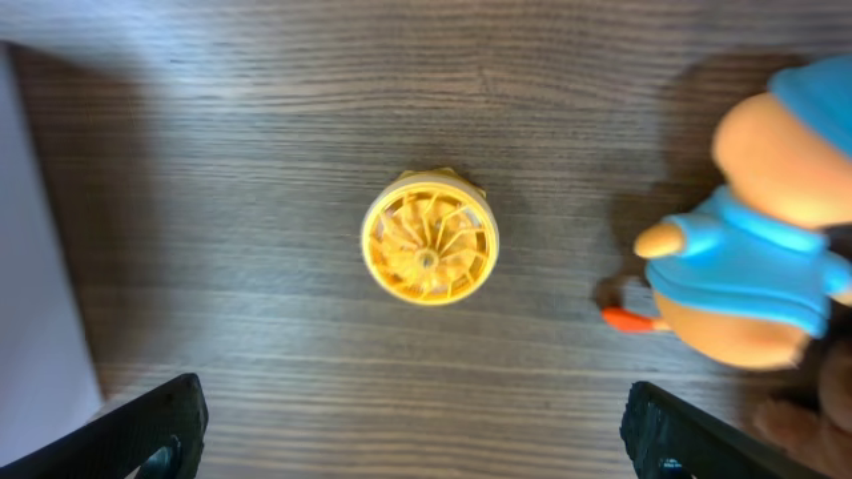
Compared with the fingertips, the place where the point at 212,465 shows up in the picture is lower.
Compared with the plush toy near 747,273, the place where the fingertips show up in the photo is lower.
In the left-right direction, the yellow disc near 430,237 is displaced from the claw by 3 millimeters right.
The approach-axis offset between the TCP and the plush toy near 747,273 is 48 millimeters.
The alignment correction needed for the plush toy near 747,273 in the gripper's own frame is 103 millimeters right and 5 millimeters up.
